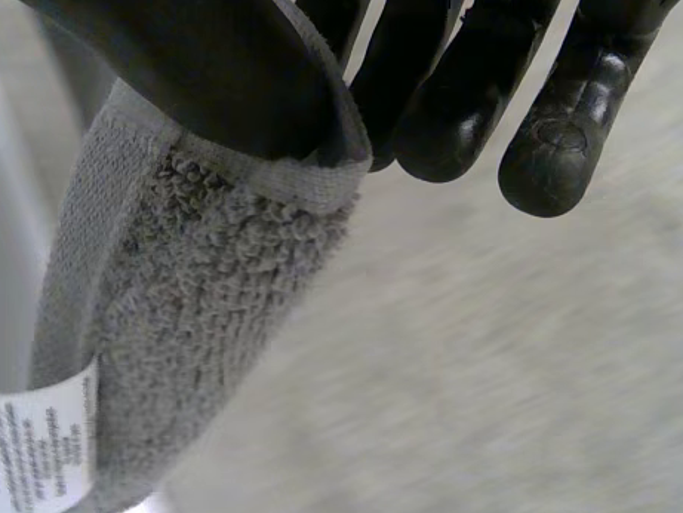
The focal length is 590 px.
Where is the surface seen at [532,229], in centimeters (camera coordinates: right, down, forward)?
(18.6, -2.7, 56.1)

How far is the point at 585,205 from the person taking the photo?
21.83 inches

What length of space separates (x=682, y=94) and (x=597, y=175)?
0.116 m

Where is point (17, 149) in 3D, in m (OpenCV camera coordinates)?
(-0.371, -0.123, 0.668)

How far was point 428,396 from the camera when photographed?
562mm

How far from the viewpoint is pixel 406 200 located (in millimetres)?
587

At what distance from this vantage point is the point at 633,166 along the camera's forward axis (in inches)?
21.62

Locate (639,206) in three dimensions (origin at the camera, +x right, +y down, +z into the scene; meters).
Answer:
(0.284, -0.047, 0.545)

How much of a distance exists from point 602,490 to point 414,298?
238 millimetres

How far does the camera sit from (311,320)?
23.25 inches

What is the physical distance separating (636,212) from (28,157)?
25.66 inches

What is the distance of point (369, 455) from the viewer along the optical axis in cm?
56.6

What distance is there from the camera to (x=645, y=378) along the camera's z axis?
0.528 meters

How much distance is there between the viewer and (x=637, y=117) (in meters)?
0.553

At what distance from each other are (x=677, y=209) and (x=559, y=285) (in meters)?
0.133

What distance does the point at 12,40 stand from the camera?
68.8 centimetres

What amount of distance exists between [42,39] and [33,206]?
20.4 cm

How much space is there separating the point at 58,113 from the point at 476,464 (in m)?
0.585
